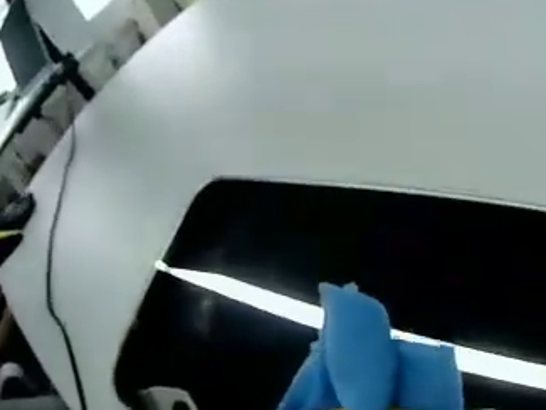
- Depth to the spot at (177, 237), please. Give it in centimetres.
- 23.3 centimetres.
- Say which is nearer to the lens: the spot at (148, 175) or the spot at (120, 321).
- The spot at (120, 321).
- Which is nearest the camera out of the spot at (514, 68) and the spot at (91, 236)?
- The spot at (514, 68).
- Find the distance between the spot at (185, 331) and the camera. Give it in centimetres.
- 18.3 centimetres.
